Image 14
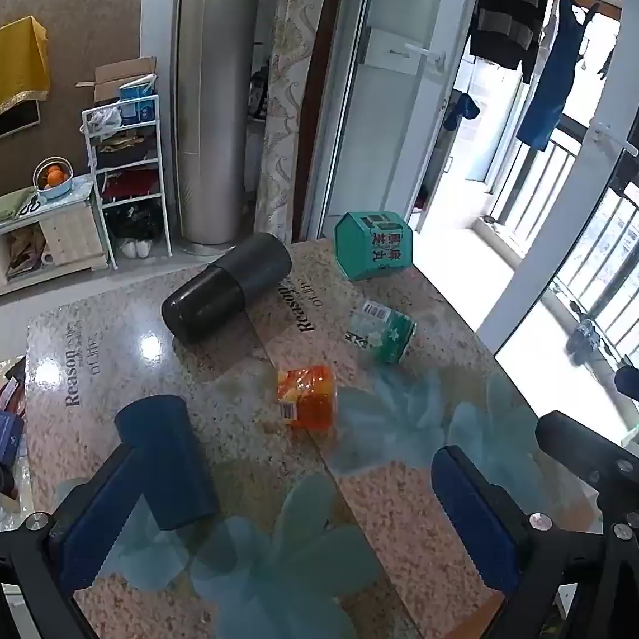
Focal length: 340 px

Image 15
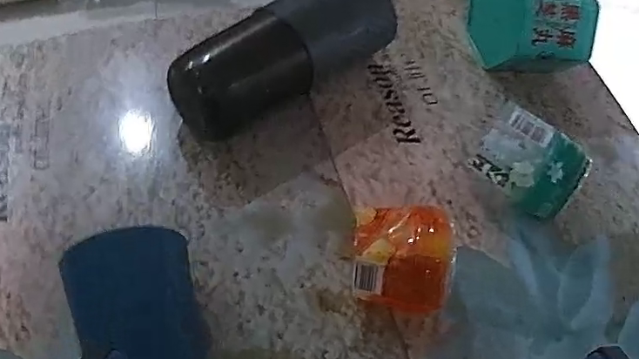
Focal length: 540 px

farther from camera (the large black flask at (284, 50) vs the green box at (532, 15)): The green box.
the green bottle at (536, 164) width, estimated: 7.6 centimeters.
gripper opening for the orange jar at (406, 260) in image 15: 5.8 centimeters.
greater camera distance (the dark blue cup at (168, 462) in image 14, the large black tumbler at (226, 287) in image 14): The large black tumbler.
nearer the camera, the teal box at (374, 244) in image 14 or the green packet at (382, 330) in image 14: The green packet.
